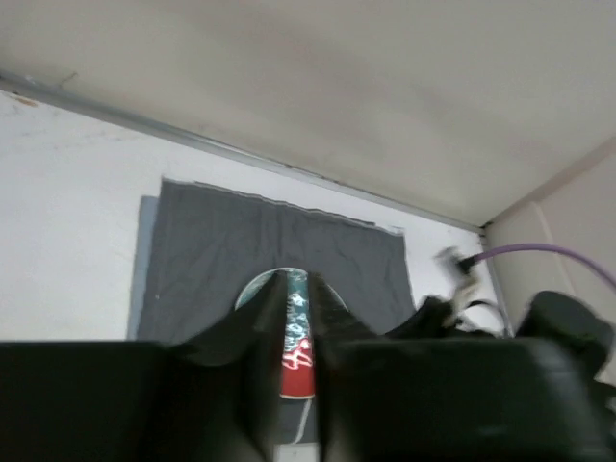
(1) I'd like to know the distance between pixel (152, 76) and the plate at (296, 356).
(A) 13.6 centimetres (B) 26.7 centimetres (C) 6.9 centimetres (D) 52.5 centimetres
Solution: (D) 52.5 centimetres
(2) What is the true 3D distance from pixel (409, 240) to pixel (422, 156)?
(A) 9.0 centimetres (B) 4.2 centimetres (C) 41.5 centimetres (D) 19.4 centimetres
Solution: (D) 19.4 centimetres
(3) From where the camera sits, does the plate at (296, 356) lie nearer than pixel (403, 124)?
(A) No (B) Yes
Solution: (B) Yes
